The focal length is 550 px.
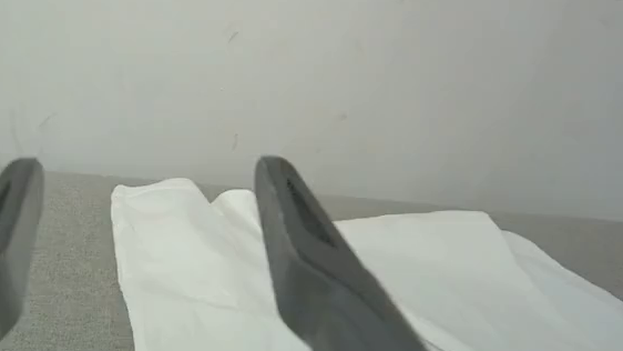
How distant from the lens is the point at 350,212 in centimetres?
52.8

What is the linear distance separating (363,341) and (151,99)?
0.567m

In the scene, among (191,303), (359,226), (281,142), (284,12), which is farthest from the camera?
(281,142)

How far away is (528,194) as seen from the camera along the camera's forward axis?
2.698 ft

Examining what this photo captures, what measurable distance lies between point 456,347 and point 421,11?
0.384 m

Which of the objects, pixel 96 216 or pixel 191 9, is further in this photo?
pixel 191 9

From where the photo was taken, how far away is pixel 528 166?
0.797m

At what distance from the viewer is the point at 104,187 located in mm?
460

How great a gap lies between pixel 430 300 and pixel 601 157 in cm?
50.4

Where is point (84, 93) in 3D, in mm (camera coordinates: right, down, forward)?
(-250, -88, 571)

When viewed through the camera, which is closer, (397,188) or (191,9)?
(191,9)

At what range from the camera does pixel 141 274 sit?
0.358 metres

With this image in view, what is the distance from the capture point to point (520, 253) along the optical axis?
0.494 meters

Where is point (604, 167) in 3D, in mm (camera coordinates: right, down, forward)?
(379, -16, 834)

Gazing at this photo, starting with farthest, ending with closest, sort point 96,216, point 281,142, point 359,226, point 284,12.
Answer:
point 281,142
point 284,12
point 359,226
point 96,216

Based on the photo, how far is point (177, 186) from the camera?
0.455m

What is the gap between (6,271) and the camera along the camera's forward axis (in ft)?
0.246

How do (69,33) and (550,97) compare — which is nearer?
(69,33)

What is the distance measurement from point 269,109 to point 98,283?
0.348 m

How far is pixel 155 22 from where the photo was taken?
553 mm

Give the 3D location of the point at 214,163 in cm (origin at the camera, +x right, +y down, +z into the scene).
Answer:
(-11.6, -1.2, 66.5)

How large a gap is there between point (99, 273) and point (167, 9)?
1.020ft

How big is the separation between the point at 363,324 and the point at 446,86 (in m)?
0.652
